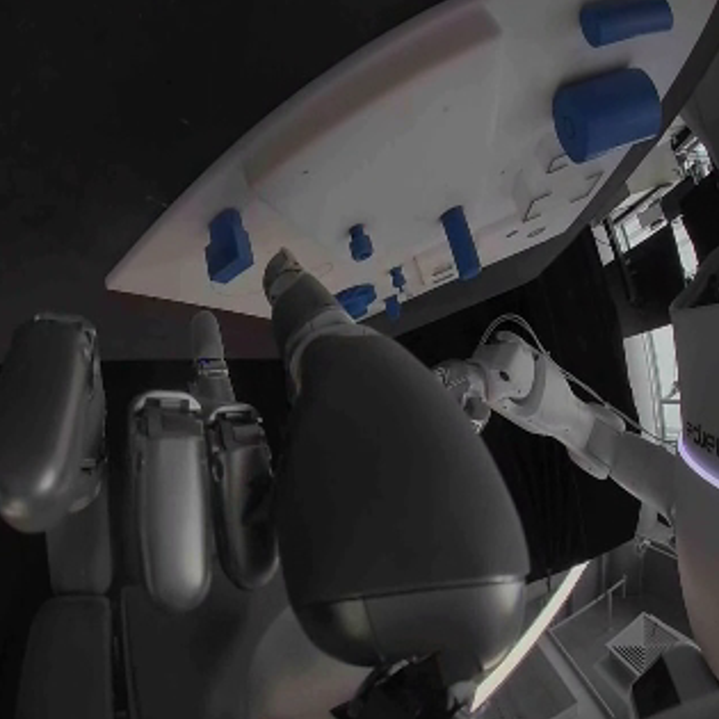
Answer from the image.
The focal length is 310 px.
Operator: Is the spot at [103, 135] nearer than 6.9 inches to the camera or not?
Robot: yes
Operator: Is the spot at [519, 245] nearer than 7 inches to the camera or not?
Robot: no
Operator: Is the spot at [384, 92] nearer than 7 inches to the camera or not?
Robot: yes
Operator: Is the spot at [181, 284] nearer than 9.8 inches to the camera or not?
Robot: yes
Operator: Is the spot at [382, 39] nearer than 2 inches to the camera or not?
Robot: no
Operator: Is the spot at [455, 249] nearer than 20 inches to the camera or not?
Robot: yes
